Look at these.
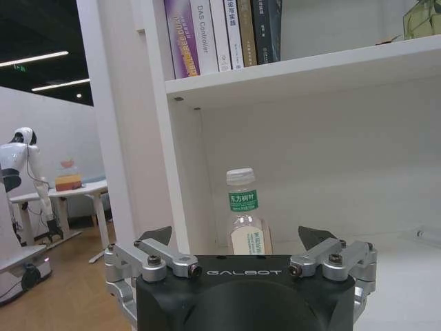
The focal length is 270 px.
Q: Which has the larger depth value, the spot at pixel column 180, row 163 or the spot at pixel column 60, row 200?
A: Of the spot at pixel column 180, row 163 and the spot at pixel column 60, row 200, the more distant from the viewpoint is the spot at pixel column 60, row 200.
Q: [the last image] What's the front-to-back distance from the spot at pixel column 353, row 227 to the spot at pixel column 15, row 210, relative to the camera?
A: The range offset of the spot at pixel column 15, row 210 beyond the spot at pixel column 353, row 227 is 2.37 m.
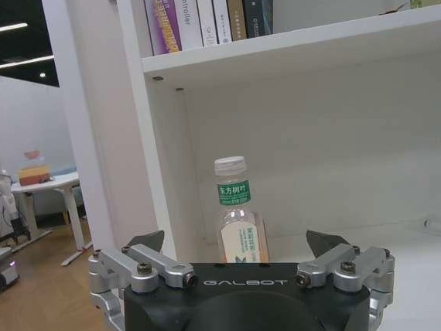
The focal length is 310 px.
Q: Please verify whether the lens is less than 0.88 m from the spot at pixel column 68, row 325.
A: no
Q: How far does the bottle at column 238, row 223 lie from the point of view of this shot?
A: The distance from the camera to the bottle at column 238, row 223 is 0.38 m.
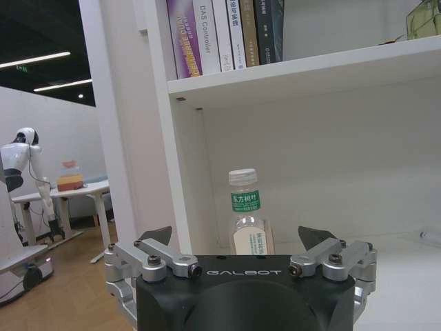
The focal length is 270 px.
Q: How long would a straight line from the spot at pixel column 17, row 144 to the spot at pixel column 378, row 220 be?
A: In the real scene, the spot at pixel column 17, row 144 and the spot at pixel column 378, row 220 are separated by 2.85 m, point to point.
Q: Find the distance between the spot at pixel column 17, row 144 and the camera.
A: From where the picture was taken, the spot at pixel column 17, row 144 is about 2.41 m away.
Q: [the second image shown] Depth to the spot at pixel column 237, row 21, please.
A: The depth of the spot at pixel column 237, row 21 is 0.42 m.
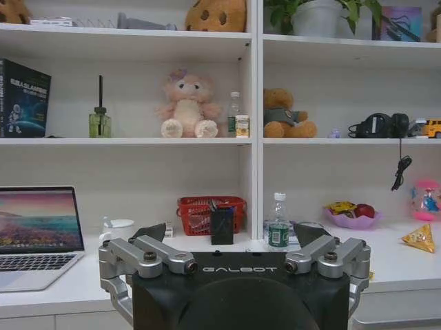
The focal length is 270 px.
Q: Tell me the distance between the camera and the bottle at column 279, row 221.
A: The camera is separated from the bottle at column 279, row 221 by 0.76 m.
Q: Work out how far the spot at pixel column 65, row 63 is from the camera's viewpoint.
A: The depth of the spot at pixel column 65, row 63 is 1.05 m.
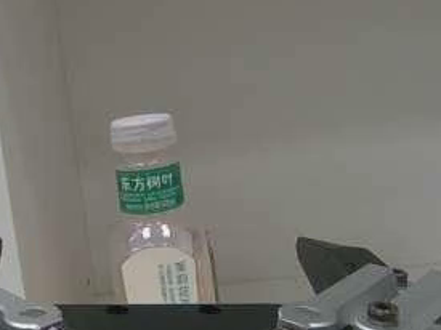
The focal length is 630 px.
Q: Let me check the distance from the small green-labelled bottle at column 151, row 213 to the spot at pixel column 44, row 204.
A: distance from the small green-labelled bottle at column 151, row 213 to the spot at pixel column 44, row 204 is roughly 0.13 m
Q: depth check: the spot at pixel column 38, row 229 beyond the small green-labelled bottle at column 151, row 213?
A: yes
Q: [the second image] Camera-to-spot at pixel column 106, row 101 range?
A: The depth of the spot at pixel column 106, row 101 is 0.65 m.
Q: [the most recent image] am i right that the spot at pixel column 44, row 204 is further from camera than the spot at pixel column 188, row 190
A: no
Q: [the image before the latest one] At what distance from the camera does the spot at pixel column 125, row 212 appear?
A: The z-distance from the camera to the spot at pixel column 125, row 212 is 1.11 m.
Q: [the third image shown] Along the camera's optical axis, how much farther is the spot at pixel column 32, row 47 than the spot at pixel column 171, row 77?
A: The camera's distance to the spot at pixel column 32, row 47 is greater than its distance to the spot at pixel column 171, row 77 by 4.77 m.
